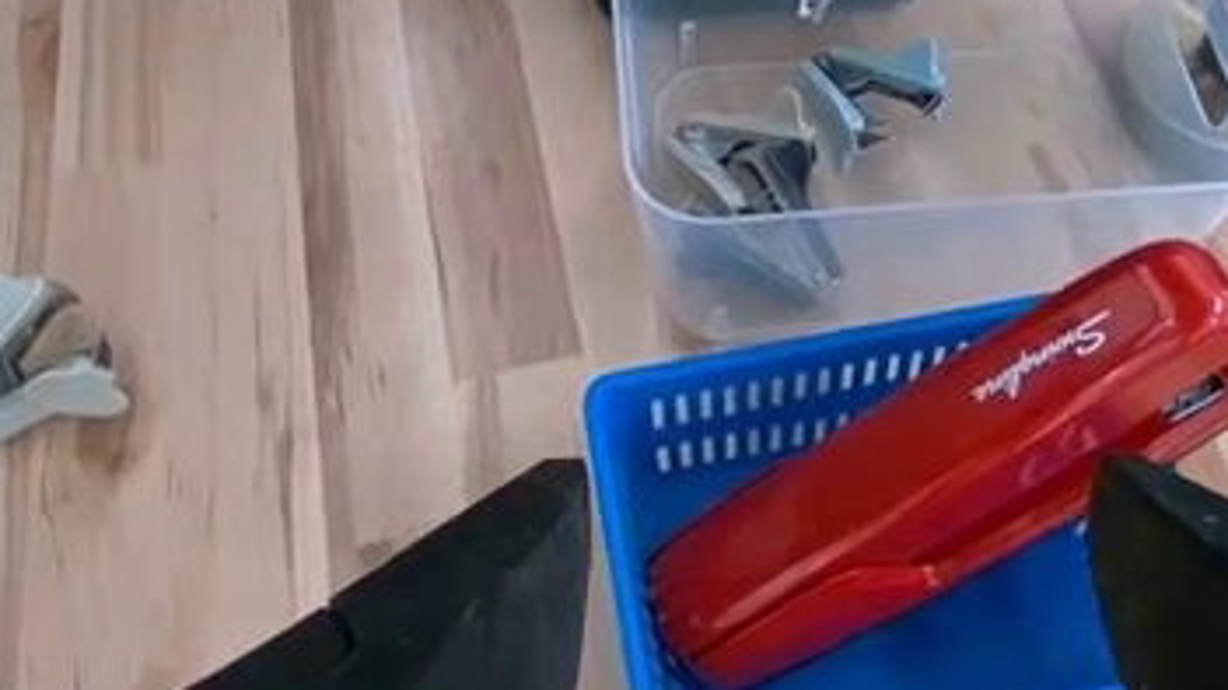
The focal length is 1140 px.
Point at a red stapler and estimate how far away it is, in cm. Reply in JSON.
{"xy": [1142, 359], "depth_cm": 24.4}
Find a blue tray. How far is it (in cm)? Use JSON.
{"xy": [988, 667], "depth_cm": 32.6}
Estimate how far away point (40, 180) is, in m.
0.412
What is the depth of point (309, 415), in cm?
36.8
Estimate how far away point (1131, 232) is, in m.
0.345
